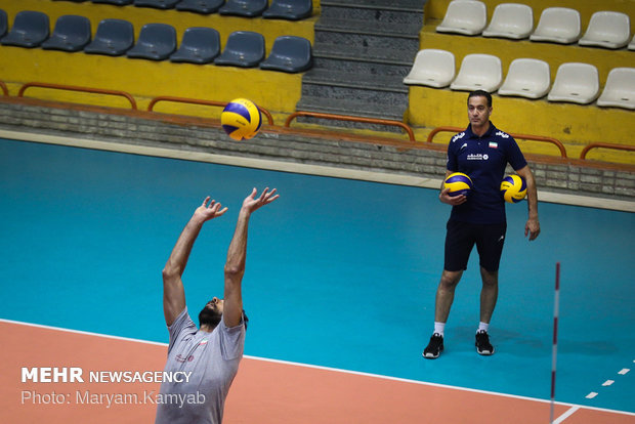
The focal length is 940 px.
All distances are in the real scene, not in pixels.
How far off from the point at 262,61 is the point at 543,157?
627 cm

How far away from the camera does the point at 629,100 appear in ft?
55.2

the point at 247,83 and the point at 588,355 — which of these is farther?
the point at 247,83

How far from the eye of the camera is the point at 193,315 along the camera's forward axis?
32.2 feet

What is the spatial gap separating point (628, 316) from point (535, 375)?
211 cm

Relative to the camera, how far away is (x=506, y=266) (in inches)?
468

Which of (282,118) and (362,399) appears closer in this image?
(362,399)

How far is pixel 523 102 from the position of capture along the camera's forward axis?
677 inches

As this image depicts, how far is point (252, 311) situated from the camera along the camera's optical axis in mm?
9945

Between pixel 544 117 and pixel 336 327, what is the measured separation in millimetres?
8918

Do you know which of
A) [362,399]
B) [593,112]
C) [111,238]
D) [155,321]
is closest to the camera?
[362,399]

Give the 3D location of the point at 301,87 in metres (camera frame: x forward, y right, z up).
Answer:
(18.83, -0.32, 2.49)

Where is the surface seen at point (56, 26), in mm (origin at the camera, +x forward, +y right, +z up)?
(20750, -5753, 4103)

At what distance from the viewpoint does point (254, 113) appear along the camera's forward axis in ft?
29.3

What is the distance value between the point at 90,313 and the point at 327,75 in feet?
34.3

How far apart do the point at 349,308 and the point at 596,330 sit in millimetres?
2612

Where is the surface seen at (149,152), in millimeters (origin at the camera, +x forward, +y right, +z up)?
(17266, -3094, 1100)

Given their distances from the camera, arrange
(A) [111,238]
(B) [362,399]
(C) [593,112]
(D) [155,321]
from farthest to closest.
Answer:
1. (C) [593,112]
2. (A) [111,238]
3. (D) [155,321]
4. (B) [362,399]

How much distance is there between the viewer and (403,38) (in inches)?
752

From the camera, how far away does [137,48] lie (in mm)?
19828

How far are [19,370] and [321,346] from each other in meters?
2.79

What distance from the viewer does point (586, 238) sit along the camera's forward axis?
13.3 m
